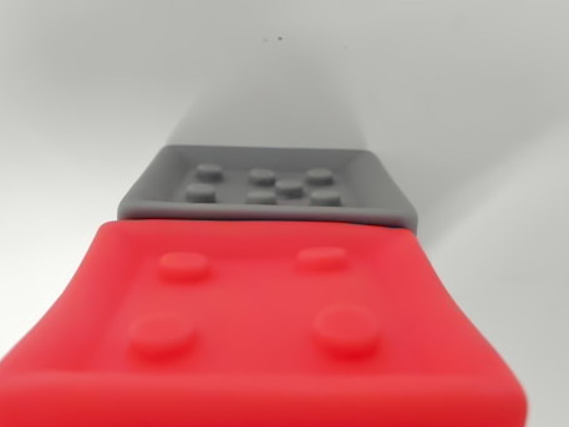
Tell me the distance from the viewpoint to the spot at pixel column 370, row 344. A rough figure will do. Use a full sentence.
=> The z-distance from the camera to the spot at pixel column 370, row 344 is 3 inches.
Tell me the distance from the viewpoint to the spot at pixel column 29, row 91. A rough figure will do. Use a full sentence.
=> The z-distance from the camera to the spot at pixel column 29, row 91 is 6 inches.
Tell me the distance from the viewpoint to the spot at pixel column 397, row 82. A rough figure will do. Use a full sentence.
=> The z-distance from the camera to the spot at pixel column 397, row 82 is 6 inches.
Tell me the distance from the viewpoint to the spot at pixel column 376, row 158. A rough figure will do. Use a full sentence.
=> The z-distance from the camera to the spot at pixel column 376, row 158 is 6 inches.
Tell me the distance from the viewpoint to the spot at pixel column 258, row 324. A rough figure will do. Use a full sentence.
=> The z-distance from the camera to the spot at pixel column 258, row 324 is 3 inches.
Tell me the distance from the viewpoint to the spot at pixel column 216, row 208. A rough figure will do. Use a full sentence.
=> The z-distance from the camera to the spot at pixel column 216, row 208 is 4 inches.
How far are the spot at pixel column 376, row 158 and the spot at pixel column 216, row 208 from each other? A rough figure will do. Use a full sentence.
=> The Euclidean distance from the spot at pixel column 376, row 158 to the spot at pixel column 216, row 208 measures 2 inches.
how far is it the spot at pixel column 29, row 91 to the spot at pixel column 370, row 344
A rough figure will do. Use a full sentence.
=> The distance separating the spot at pixel column 29, row 91 and the spot at pixel column 370, row 344 is roughly 5 inches.
